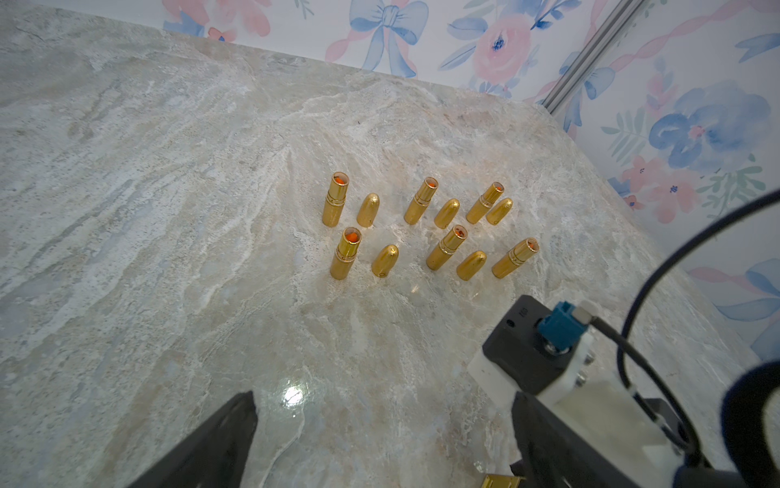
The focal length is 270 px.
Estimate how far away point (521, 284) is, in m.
0.35
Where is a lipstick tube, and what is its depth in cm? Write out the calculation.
Position in the image: (456, 236)
Edge pixels: (428, 267), (464, 227)
Size in pixels = √((464 - 428)² + (267 - 227)²) = 54 px
Real size ≈ 5.7 cm
Distance = focal length · real size / size in pixels = 270 · 5.7 / 54 = 28.5 cm
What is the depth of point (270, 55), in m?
0.42
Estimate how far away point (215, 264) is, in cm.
23.5
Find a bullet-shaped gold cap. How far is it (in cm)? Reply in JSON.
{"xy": [386, 260], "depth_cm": 26.3}
